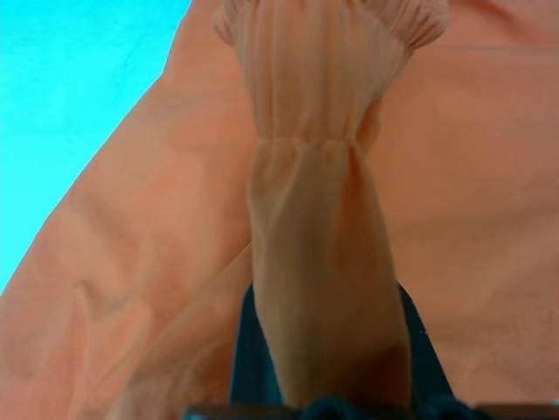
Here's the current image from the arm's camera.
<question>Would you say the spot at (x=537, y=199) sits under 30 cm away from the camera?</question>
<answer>yes</answer>
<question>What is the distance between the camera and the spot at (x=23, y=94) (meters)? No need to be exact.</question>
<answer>0.22</answer>
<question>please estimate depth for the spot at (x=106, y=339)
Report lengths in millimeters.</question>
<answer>110</answer>
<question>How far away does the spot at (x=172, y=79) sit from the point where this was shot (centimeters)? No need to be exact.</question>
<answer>15</answer>
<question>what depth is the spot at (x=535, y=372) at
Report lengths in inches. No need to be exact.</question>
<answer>4</answer>
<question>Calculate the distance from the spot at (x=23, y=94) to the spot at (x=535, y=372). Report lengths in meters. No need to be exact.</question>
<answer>0.30</answer>
